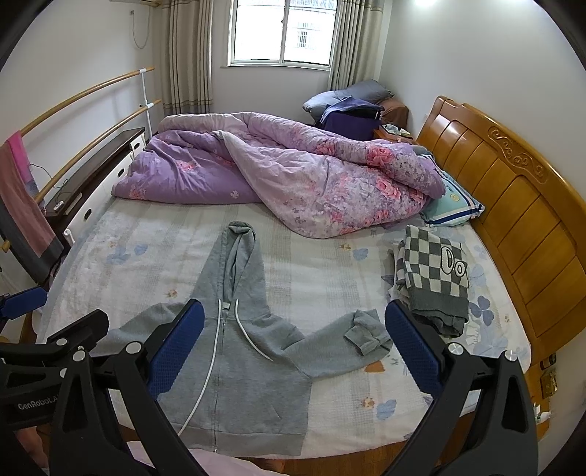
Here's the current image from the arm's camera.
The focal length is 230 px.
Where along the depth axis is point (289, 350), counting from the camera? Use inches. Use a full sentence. The distance between the lens and point (289, 350) is 22.4 in.
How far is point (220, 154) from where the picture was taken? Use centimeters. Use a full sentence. The distance from the camera to point (220, 154) is 106.7 cm.
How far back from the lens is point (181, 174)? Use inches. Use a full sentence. The depth of point (181, 174) is 37.9 in.
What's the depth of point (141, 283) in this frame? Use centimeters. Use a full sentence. The estimated depth of point (141, 283) from the camera is 66.0 cm.
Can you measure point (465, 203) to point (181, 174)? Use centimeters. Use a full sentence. In the real scene, point (465, 203) and point (181, 174) are separated by 149.7 cm, point to point.
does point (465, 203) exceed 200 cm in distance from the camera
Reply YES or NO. NO
